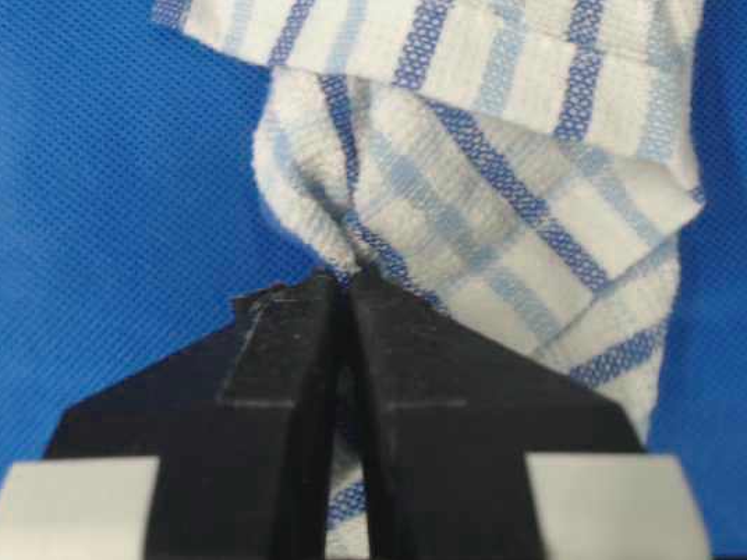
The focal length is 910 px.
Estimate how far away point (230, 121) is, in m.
0.155
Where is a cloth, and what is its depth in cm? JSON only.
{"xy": [473, 131], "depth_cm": 15.6}
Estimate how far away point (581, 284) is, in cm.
16.3
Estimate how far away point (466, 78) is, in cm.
15.1
